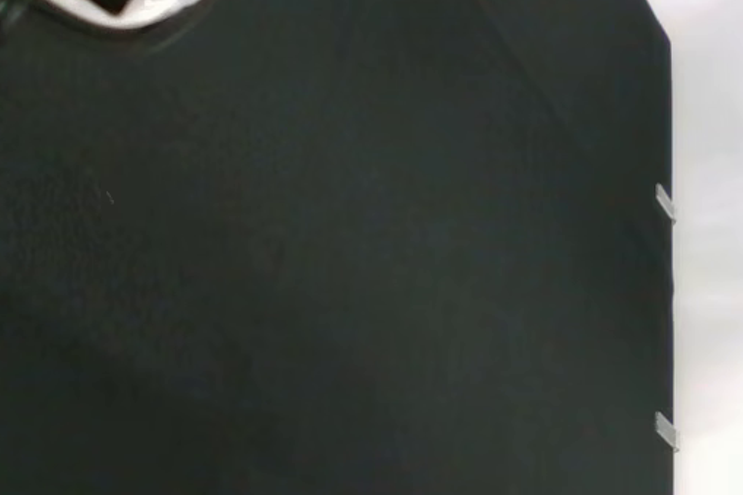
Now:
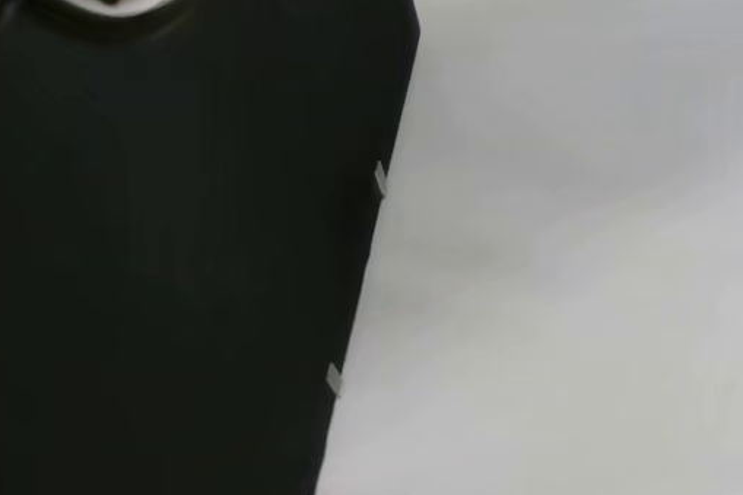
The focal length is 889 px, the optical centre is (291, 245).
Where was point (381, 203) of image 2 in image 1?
[672, 226]
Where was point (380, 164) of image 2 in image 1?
[660, 187]
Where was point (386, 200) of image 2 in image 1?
[677, 222]
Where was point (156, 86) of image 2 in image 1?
[394, 150]
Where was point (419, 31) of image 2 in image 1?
[668, 39]
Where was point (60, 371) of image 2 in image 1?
[359, 448]
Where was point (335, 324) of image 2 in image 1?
[652, 369]
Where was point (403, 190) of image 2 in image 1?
[695, 209]
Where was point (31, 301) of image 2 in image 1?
[315, 379]
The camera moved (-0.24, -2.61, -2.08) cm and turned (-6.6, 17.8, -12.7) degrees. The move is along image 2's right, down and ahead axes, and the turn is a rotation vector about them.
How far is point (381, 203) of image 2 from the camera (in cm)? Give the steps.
Match in image 1: (672, 226)
Lens distortion: small
With the camera's turn undone = (672, 226) rotated by (6.6, -17.8, 12.7) degrees = (384, 178)
Shift in y = 178 - 203 = -25 px
Pixels from centre = 178 - 245 = -67 px
Depth = (focal length · move down - pixels from centre · move ahead) / shift = (889 · (-2.61) - (-67) · (-2.08)) / (-25) = (-2320.29 - 139.36) / (-25) = -2459.65 / (-25) = 98.4 cm
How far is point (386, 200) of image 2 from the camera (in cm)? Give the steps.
Match in image 1: (677, 222)
Lens distortion: small
With the camera's turn undone = (677, 222) rotated by (6.6, -17.8, 12.7) degrees = (389, 175)
Shift in y = 175 - 200 = -25 px
Pixels from centre = 175 - 245 = -70 px
Depth = (focal length · move down - pixels from centre · move ahead) / shift = (889 · (-2.61) - (-70) · (-2.08)) / (-25) = (-2320.29 - 145.6) / (-25) = -2465.89 / (-25) = 98.6 cm
